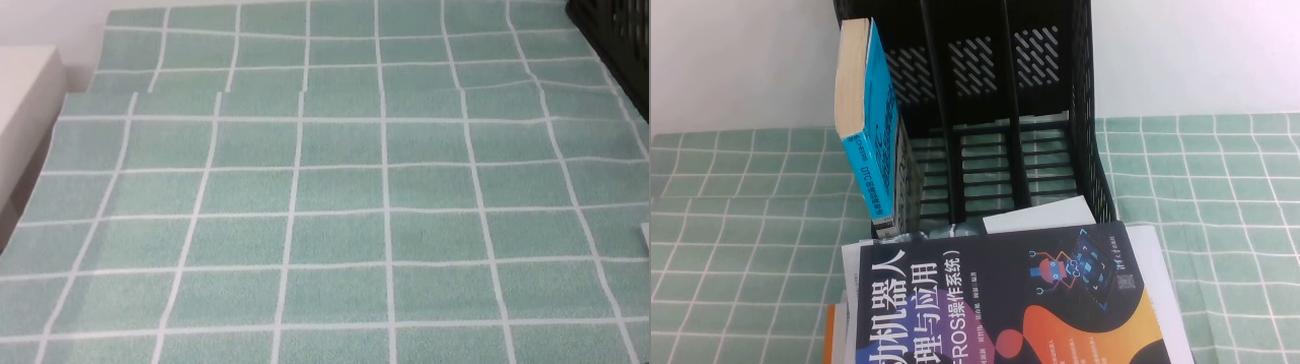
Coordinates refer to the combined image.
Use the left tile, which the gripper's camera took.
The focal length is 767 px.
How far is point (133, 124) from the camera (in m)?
0.45
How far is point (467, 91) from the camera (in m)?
0.48
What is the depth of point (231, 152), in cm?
42.8
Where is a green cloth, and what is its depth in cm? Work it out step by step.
Position in the image: (371, 268)
Edges: (3, 255), (647, 255)
Apparent span = 647 - 3 = 644 px
Actual span ≈ 30.4 cm
Depth = focal length × actual span / apparent span = 767 × 30.4 / 644 = 36.2 cm
